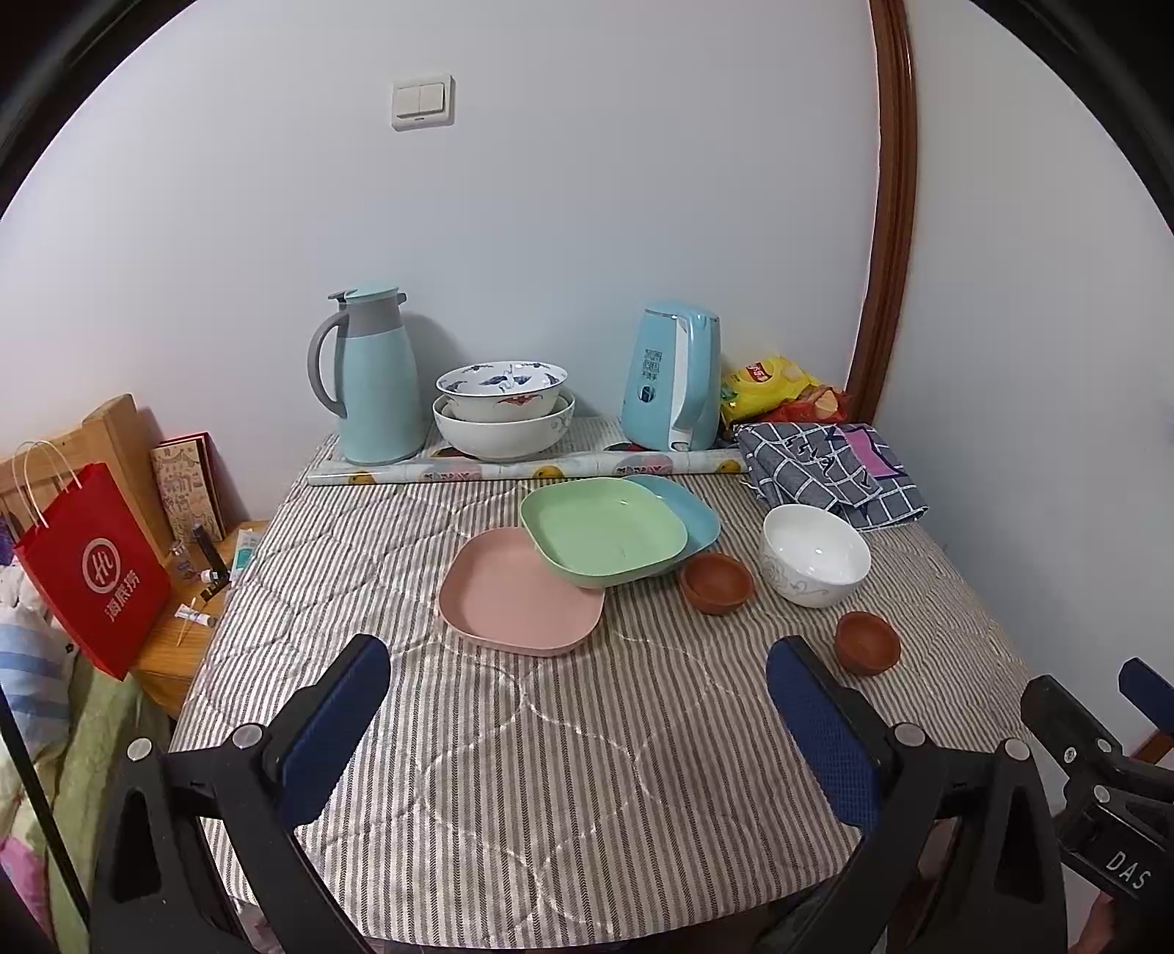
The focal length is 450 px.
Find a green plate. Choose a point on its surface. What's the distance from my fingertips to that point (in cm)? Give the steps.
Where the fingertips would meet: at (579, 626), depth ≈ 13.1 cm
Green plate: at (605, 531), depth ≈ 44.2 cm
Forward = object depth - fingertip depth = 44.2 - 13.1 = 31.1 cm
Right of the fingertips ≈ 2.5 cm
Down from the fingertips ≈ -1.3 cm
Total distance = √(forward² + right² + down²) = √(31.1² + 2.5² + (-1.3)²) = 31.2 cm
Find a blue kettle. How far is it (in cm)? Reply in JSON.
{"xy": [376, 405], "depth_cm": 54.0}
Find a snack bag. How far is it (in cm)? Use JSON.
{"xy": [756, 389], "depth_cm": 65.4}
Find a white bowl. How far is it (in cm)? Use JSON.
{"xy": [813, 555], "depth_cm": 43.7}
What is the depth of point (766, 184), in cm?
54.7
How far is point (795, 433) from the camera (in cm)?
57.3
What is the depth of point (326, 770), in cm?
7.0
